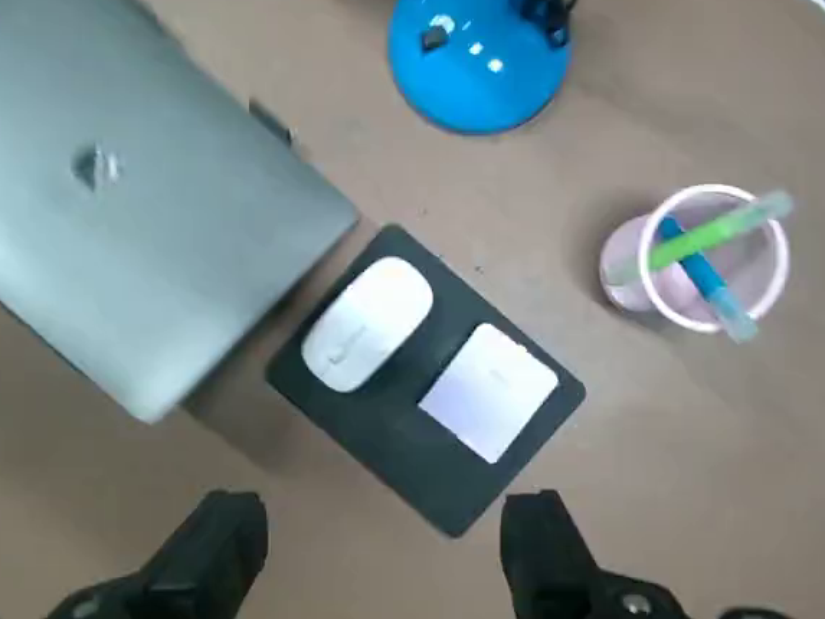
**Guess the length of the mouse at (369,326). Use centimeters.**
Estimated 10.6 cm.

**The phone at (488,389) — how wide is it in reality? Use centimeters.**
About 7.2 cm across.

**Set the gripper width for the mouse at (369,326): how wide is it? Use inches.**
That'd be about 2.2 in.

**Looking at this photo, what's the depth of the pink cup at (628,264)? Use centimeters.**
About 35.1 cm from the camera.

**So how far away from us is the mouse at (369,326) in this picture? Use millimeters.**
Looks like 394 mm.

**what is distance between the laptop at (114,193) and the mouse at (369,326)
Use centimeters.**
roughly 18.6 cm

